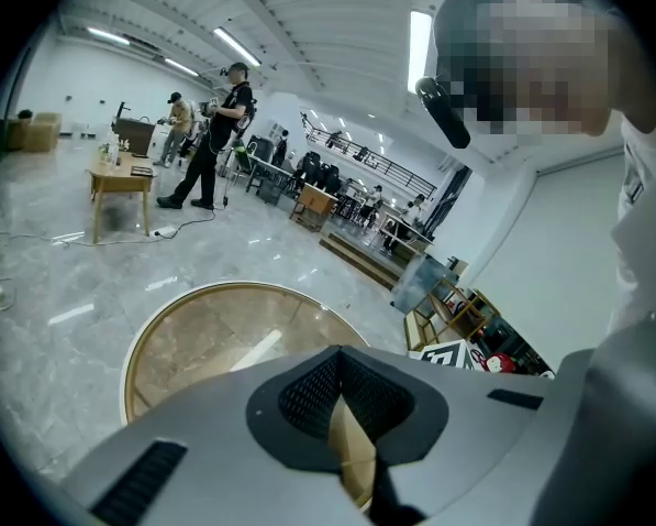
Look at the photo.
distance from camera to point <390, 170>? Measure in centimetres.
About 400.1 centimetres
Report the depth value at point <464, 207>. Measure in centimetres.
About 260.0 centimetres
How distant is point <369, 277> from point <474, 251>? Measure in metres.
About 1.486 metres
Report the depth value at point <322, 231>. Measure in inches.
About 131.9 inches
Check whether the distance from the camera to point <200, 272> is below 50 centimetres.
No
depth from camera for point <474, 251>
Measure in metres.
About 1.643 metres
